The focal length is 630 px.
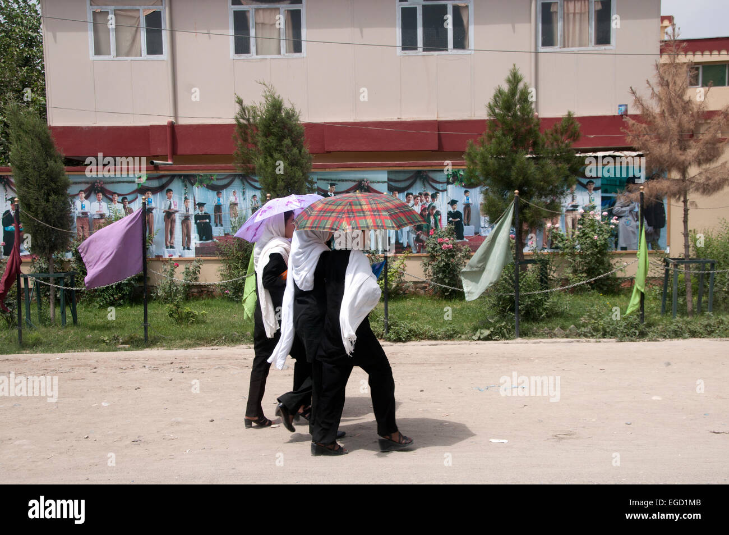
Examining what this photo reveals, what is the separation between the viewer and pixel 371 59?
53.3 ft

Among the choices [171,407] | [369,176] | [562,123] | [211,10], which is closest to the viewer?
[171,407]

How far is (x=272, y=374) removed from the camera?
8.17 meters

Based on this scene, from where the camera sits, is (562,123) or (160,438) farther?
(562,123)

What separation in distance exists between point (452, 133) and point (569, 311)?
6765 millimetres

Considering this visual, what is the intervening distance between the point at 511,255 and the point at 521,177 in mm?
1753

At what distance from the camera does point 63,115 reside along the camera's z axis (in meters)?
16.5

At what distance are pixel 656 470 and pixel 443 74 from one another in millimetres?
13186

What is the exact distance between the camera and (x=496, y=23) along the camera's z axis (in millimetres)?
16219

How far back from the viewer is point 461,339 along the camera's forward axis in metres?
9.89

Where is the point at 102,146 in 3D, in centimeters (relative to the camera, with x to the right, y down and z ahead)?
(-675, -313, 1620)

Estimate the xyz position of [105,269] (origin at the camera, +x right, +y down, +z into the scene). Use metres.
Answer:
(-4.09, 0.04, 9.91)

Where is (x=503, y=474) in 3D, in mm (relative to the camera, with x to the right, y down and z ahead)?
(1041, 1552, 4707)

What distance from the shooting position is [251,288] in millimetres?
6836

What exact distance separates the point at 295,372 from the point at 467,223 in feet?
27.8

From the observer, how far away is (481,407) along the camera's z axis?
258 inches

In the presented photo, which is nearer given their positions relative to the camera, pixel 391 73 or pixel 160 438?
pixel 160 438

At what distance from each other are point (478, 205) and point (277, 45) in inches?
275

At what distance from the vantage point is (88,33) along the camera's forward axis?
16.4 meters

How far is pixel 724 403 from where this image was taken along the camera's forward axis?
6.46 m

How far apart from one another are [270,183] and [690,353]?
808 cm

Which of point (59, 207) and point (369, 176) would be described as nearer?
point (59, 207)

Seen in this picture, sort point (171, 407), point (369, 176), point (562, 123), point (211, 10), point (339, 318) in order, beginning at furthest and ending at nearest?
point (211, 10)
point (369, 176)
point (562, 123)
point (171, 407)
point (339, 318)
